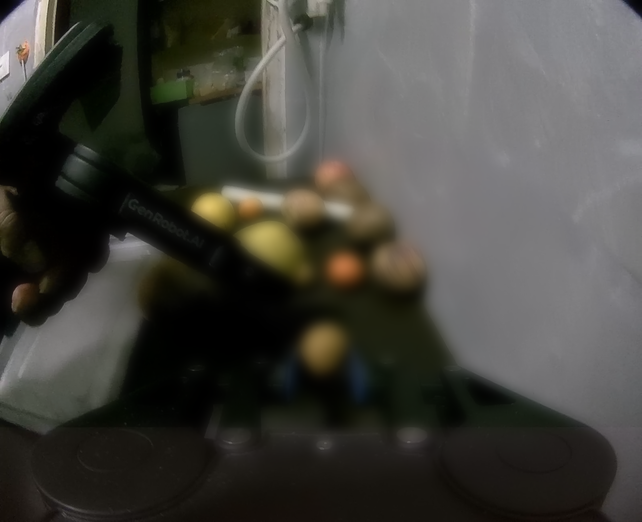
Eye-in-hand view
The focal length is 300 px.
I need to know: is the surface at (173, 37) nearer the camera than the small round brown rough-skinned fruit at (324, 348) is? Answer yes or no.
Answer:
No.
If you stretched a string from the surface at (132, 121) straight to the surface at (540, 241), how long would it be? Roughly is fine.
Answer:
87 inches.
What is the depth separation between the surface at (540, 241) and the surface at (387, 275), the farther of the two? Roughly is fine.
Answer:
5 inches.
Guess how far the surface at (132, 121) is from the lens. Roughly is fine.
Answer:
60 inches.
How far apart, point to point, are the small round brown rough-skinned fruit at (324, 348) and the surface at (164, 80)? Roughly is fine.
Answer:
85 inches.
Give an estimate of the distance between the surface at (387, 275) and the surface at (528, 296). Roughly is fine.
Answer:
5 inches.
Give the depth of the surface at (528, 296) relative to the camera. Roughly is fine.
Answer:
6 inches.
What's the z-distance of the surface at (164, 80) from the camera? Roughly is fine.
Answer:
59 inches.
